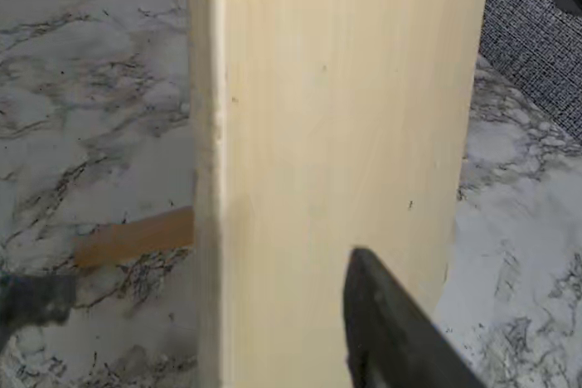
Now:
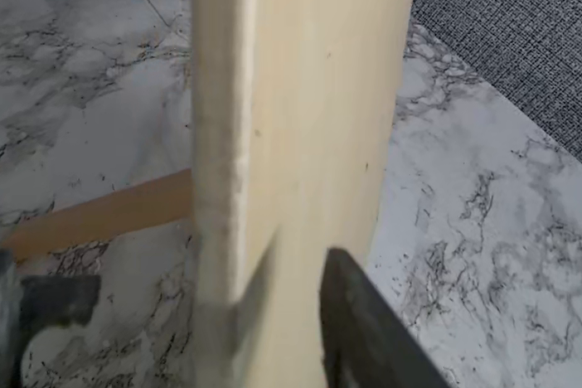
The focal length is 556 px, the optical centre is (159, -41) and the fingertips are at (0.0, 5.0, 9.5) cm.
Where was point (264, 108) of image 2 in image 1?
[241, 80]
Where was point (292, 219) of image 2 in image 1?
[284, 193]
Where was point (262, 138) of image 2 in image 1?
[240, 104]
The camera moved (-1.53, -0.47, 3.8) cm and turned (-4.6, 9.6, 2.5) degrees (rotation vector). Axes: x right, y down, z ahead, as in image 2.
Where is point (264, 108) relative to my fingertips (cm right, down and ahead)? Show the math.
Same point in image 1: (241, 80)
Lens distortion: small
Corrected for the turn = (241, 80) rotated by (4.6, -9.6, -2.5) degrees = (151, 31)
Shift in x = 151 - 264 = -113 px
Pixels from centre = 151 - 159 = -8 px
Depth = (focal length * move right - pixels from centre * move ahead) / shift = (556 * (-1.53) - (-8) * 3.8) / (-113) = (-850.68 - (-30.4)) / (-113) = -820.28 / (-113) = 7.3 cm
Right of the camera ~ 1.4 cm
Down from the camera ~ 1.8 cm
From the fingertips = (right, down, depth) - fingertips = (1.4, 1.8, 7.3) - (0.0, 5.0, 9.5) = (1.4, -3.2, -2.2) cm
Between the fingers? no
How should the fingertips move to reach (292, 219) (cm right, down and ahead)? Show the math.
Same point in image 1: (284, 193)
Lens distortion: small
Corrected for the turn = (284, 193) rotated by (4.6, -9.6, -2.5) degrees = (195, 134)
Shift in x = 195 - 292 = -97 px
Pixels from centre = 195 - 159 = 36 px
Depth = (focal length * move right - pixels from centre * move ahead) / shift = (556 * (-1.53) - 36 * 3.8) / (-97) = (-850.68 - 136.8) / (-97) = -987.48 / (-97) = 10.2 cm
Right of the camera ~ 2.4 cm
Down from the camera ~ 4.5 cm
From the fingertips = (right, down, depth) - fingertips = (2.4, 4.5, 10.2) - (0.0, 5.0, 9.5) = (2.4, -0.5, 0.7) cm
Between the fingers? maybe
